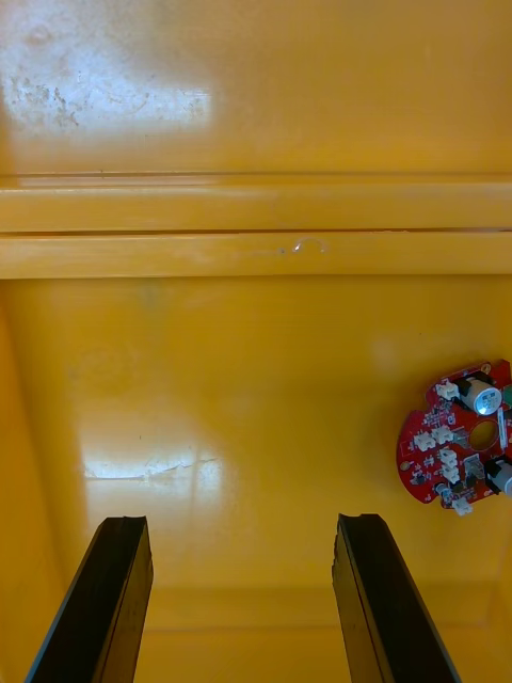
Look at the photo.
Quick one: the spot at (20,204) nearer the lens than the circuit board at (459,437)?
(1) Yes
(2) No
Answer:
(1) Yes
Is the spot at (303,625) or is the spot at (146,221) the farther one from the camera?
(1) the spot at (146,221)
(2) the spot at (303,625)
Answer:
(2) the spot at (303,625)
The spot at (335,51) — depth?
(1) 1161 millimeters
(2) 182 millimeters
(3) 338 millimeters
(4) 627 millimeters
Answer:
(2) 182 millimeters
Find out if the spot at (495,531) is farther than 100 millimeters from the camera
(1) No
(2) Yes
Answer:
(2) Yes
